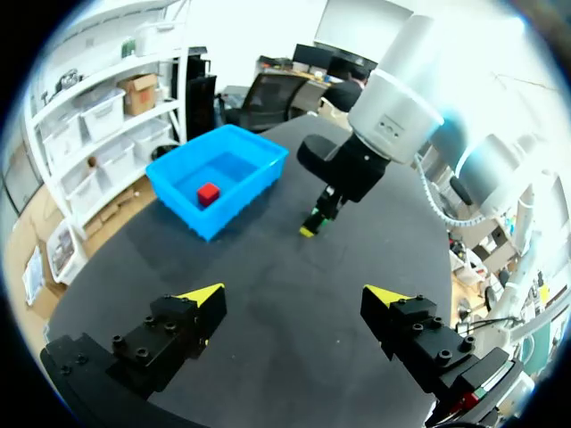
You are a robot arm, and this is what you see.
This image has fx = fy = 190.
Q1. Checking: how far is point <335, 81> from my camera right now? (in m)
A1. Approx. 2.214 m.

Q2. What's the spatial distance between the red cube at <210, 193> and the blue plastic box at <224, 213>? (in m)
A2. Approx. 0.054 m.

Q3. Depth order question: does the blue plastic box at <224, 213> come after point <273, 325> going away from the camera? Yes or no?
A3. Yes.

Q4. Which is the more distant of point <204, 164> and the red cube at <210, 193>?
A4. Point <204, 164>.

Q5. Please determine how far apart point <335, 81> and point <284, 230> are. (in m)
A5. Approx. 2.864 m.

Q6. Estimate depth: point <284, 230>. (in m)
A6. Approx. 0.324 m.

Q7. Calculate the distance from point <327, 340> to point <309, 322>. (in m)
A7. Approx. 0.039 m.

